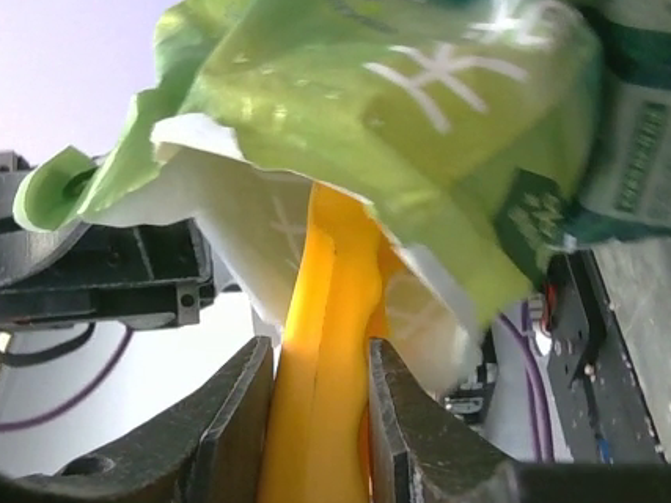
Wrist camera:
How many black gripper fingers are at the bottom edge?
There are two black gripper fingers.
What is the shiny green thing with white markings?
It is an open plastic bag or packet.
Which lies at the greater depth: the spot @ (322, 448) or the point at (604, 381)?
The point at (604, 381) is deeper.
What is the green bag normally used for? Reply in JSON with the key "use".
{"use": "holding and packaging products"}
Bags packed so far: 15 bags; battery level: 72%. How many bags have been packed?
15 bags have been packed so far.
